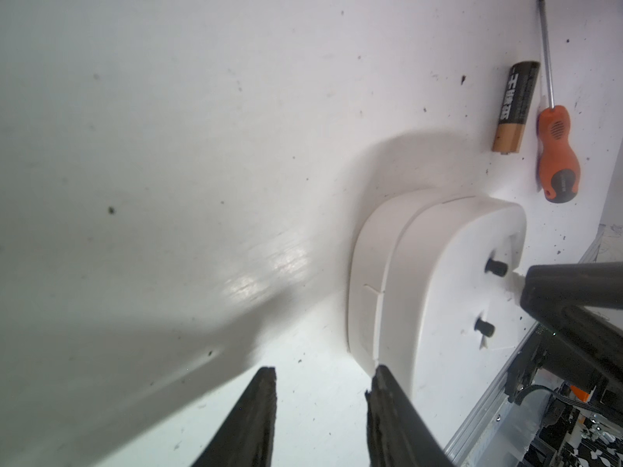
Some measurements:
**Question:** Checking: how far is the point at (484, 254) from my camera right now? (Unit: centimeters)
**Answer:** About 10.3 cm

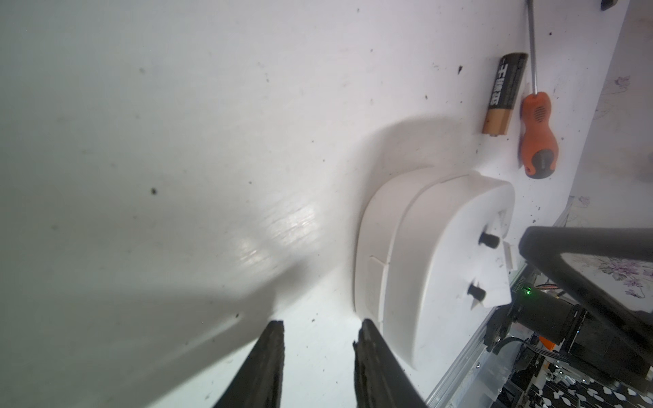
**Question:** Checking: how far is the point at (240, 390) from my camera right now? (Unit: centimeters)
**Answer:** About 6.1 cm

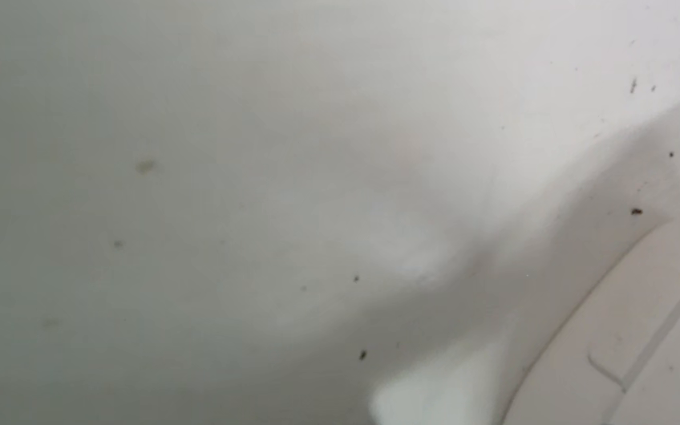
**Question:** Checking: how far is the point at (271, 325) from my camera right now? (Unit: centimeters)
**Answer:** About 8.7 cm

